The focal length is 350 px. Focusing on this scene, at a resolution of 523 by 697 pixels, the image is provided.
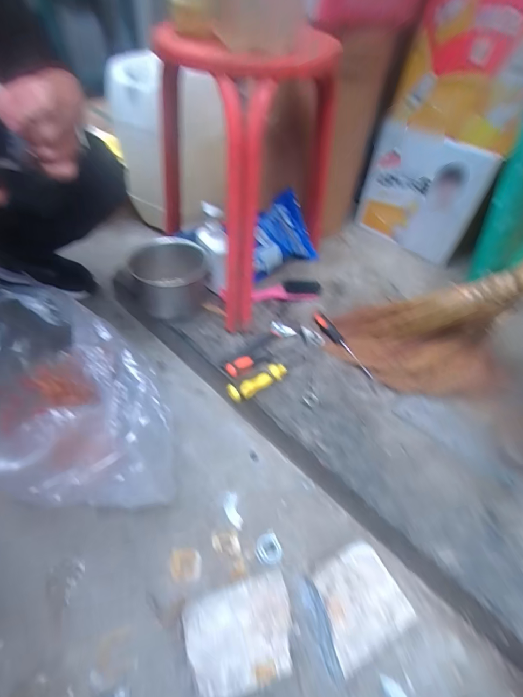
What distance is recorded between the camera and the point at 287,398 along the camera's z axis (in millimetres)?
634

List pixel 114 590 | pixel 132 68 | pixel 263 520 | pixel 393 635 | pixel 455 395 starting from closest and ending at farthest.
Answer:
pixel 393 635
pixel 114 590
pixel 263 520
pixel 455 395
pixel 132 68

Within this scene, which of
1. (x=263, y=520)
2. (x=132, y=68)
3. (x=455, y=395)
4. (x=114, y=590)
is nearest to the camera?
(x=114, y=590)

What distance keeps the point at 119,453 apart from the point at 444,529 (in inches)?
18.31

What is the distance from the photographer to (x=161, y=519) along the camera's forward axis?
55.5 cm

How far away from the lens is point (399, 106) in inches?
31.84

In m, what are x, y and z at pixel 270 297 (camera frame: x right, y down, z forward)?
(0.021, -0.116, 0.794)

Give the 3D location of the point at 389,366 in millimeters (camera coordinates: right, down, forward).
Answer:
(242, 33, 670)

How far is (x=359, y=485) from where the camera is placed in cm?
54.4

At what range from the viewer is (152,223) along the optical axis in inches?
42.12

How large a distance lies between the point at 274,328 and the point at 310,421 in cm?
21.1

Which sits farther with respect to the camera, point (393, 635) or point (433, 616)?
point (433, 616)

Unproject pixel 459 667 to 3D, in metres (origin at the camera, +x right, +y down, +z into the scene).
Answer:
(0.264, 0.425, 0.470)

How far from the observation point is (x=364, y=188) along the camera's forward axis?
3.151 feet

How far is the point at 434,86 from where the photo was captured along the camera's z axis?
2.342ft

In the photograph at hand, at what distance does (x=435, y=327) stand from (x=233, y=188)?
426 mm

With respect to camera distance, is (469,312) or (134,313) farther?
(134,313)

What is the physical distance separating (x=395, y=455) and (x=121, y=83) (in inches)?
39.09

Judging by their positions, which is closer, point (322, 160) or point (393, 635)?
point (393, 635)

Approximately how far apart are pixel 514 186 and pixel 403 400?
1.304 feet

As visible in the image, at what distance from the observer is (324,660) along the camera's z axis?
0.46 metres

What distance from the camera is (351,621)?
0.46 m

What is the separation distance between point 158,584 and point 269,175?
85.9 centimetres
